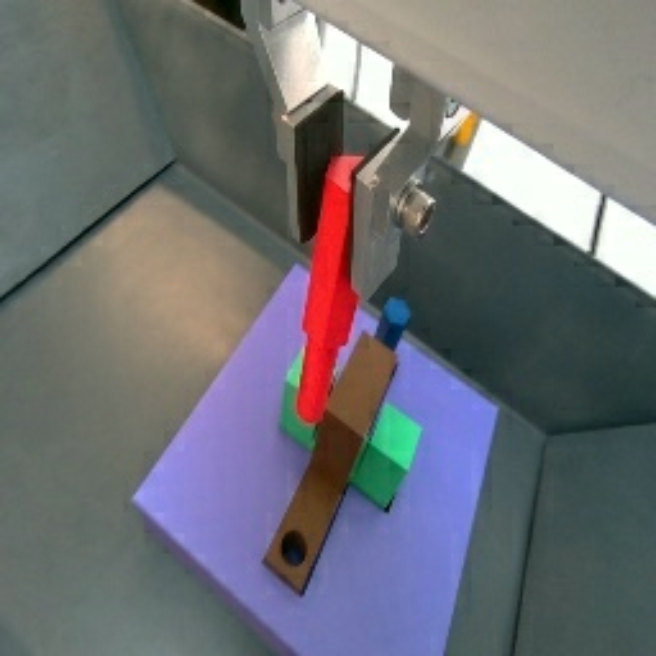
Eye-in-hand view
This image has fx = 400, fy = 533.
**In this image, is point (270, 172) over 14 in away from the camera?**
Yes.

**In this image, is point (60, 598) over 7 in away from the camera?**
Yes.

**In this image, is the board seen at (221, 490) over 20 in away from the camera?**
No.

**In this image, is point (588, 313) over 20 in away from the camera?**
No.

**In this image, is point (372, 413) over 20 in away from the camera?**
No.

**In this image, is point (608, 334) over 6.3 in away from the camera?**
Yes.

